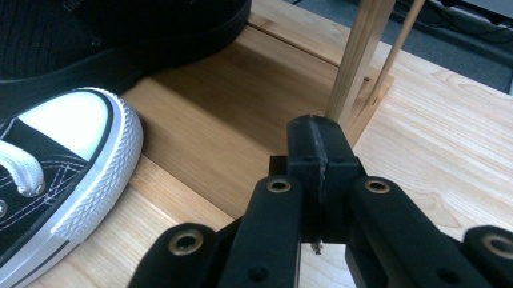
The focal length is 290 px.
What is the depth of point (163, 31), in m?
0.242
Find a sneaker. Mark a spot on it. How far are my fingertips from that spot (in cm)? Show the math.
Where the fingertips would meet: at (304, 149), depth ≈ 11.2 cm
Sneaker: at (71, 142), depth ≈ 16.5 cm
Ahead = object depth - fingertip depth = 16.5 - 11.2 = 5.3 cm
Right of the fingertips ≈ -13.0 cm
Down from the fingertips ≈ 0.0 cm
Straight-line distance = √(ahead² + right² + down²) = √(5.3² + (-13.0)² + 0.0²) = 14.0 cm
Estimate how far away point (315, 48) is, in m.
0.312
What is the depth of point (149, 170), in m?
0.202
